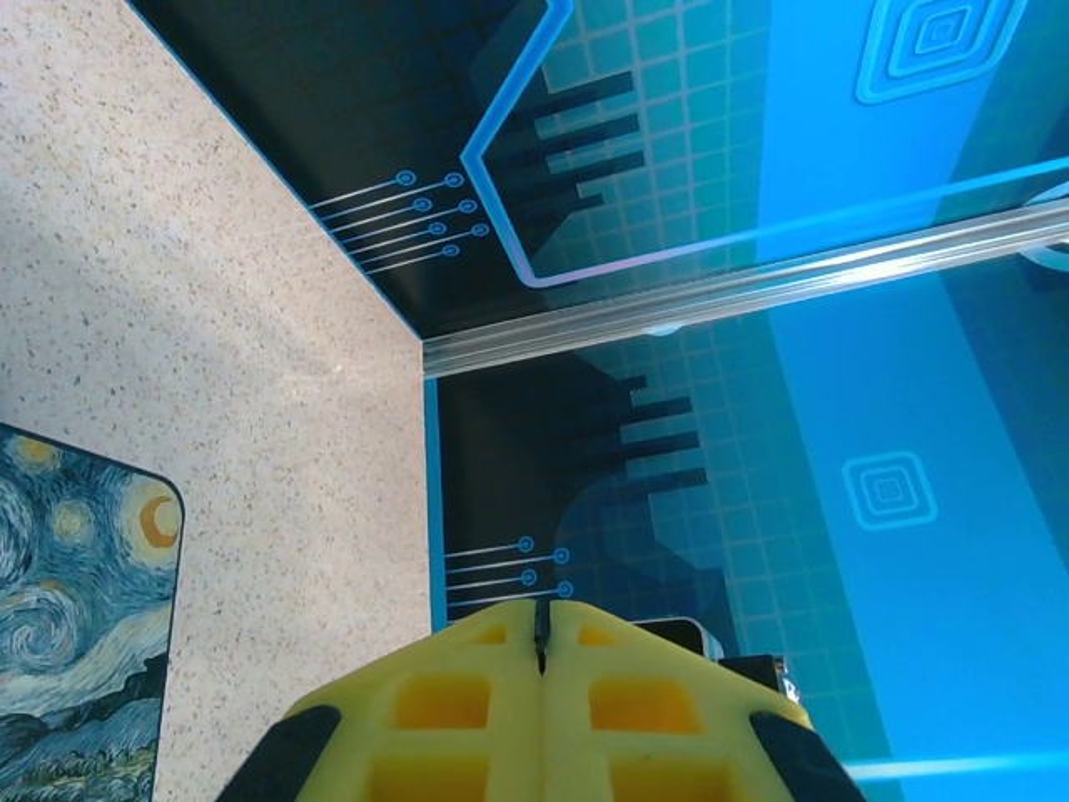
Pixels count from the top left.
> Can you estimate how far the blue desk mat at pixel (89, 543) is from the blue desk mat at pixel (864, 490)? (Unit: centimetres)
about 66.8 centimeters
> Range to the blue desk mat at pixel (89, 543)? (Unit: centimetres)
about 21.4 centimeters
